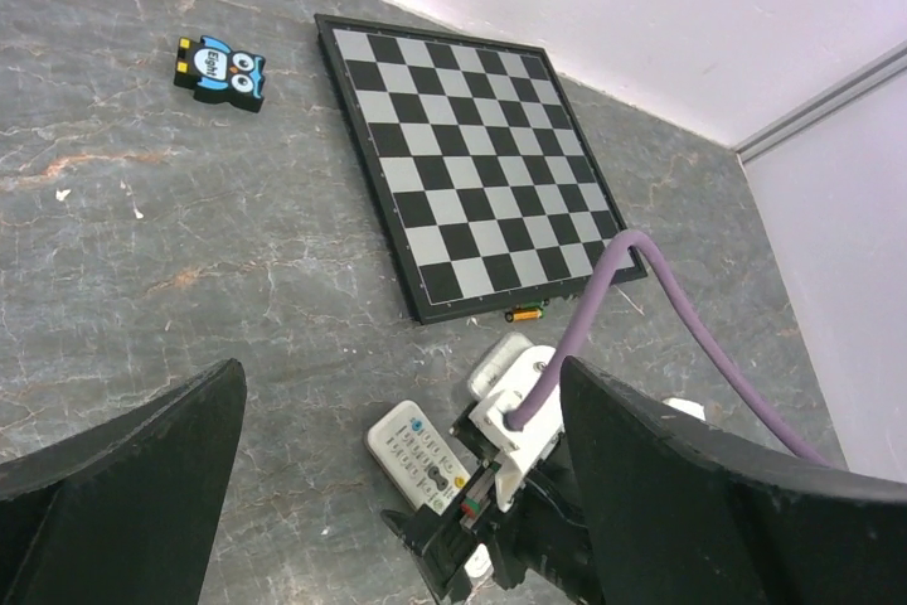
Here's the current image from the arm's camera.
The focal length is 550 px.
**Is the chessboard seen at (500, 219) positioned less than 80 cm from the arm's fingertips? Answer yes or no.**
yes

**Relative to my fingertips, how far to the side is the remote control seen at (412, 453), in cm?**
right 0.6

**Is the gripper going to be short of the remote control seen at (412, 453) even after moving 20 cm in the direction it points? Answer yes or no.**
no

